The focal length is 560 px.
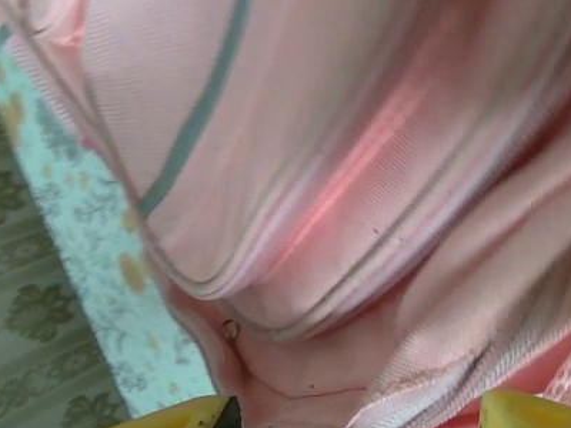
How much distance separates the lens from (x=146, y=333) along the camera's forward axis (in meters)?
0.526

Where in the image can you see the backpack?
(434, 147)

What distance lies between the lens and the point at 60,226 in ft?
1.921

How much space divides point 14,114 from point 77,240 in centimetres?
13.7

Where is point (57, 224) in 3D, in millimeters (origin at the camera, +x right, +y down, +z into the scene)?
(-227, 10, 590)

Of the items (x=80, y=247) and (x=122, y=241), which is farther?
(x=80, y=247)

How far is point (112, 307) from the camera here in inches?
22.15

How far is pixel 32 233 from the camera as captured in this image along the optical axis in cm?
67.9

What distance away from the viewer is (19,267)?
0.666m

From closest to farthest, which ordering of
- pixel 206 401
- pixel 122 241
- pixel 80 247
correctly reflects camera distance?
pixel 206 401 → pixel 122 241 → pixel 80 247

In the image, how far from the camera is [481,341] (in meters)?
0.128

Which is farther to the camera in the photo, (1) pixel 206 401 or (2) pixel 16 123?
(2) pixel 16 123

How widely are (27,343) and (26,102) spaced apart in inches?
10.96

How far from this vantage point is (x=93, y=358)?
69.6 centimetres

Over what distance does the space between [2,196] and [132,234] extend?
27.4cm

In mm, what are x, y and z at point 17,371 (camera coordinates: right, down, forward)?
(-290, 172, 646)

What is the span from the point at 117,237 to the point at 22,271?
231mm

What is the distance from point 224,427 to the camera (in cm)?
8.4
